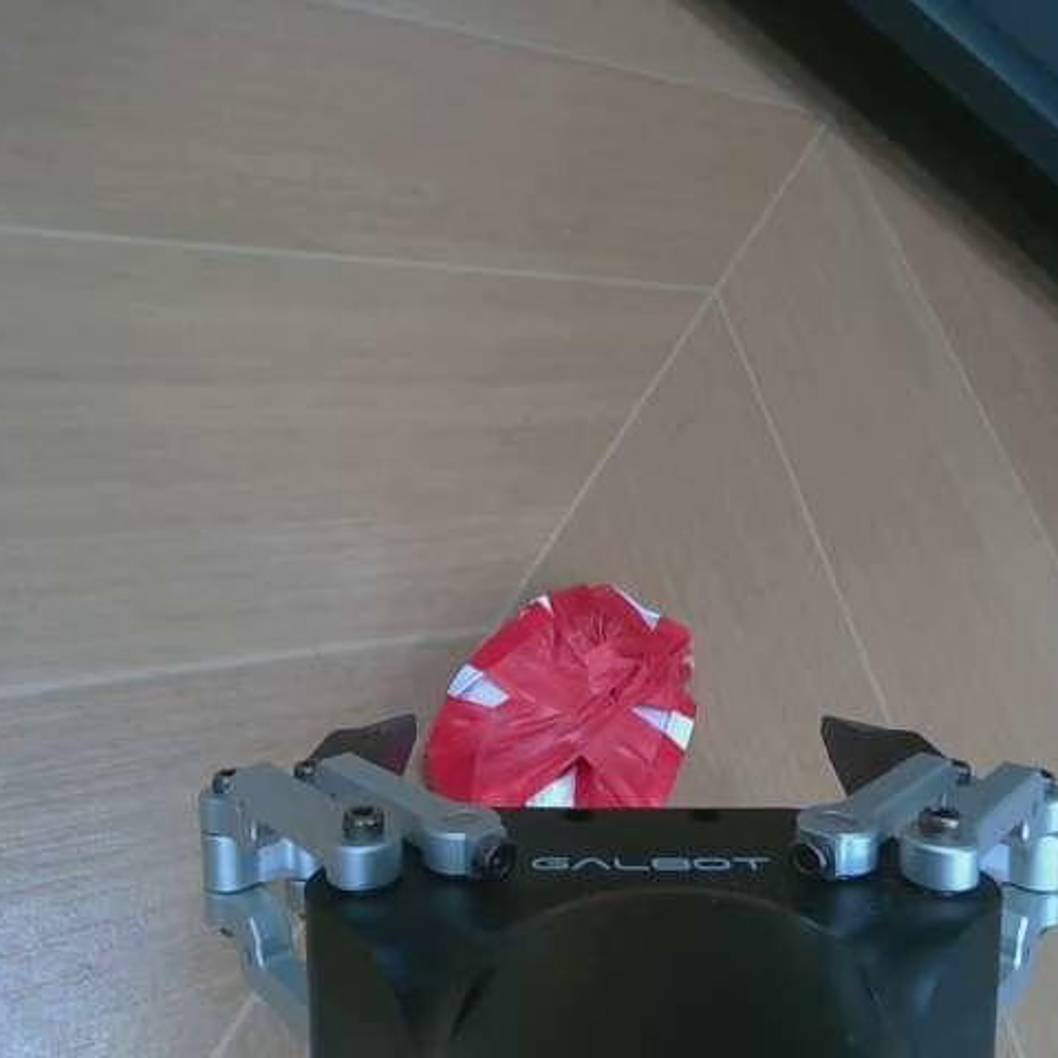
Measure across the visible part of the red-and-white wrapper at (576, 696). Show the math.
Physical span ~ 6.7 cm
Edge pixels: (444, 696), (693, 696)
Apparent span = 693 - 444 = 249 px
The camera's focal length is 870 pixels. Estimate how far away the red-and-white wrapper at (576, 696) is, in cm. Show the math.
Distance = focal length * physical span / apparent span = 870 * 6.7 / 249 = 23.4 cm
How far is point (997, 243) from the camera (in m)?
0.52
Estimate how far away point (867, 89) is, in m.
0.53
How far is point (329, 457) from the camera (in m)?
0.27
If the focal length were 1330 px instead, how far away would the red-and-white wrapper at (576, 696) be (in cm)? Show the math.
Distance = focal length * physical span / apparent span = 1330 * 6.7 / 249 = 35.8 cm
